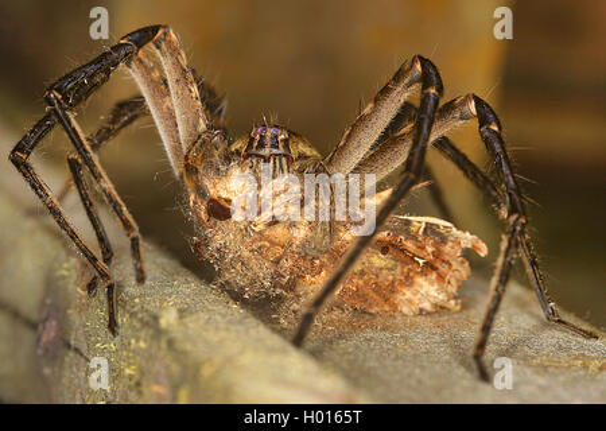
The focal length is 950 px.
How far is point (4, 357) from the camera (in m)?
0.146
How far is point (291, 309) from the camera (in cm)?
11.5
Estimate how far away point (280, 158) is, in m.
0.123
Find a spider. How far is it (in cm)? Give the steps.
Pixel: (296, 248)
Edge pixels: (34, 127), (595, 337)
Apparent size = √((595 − 34)² + (337 − 127)²) = 599 px
Physical size ≈ 7.5 cm
Distance from the camera = focal length × physical size ÷ apparent size = 950 × 7.5 ÷ 599 = 11.9 cm
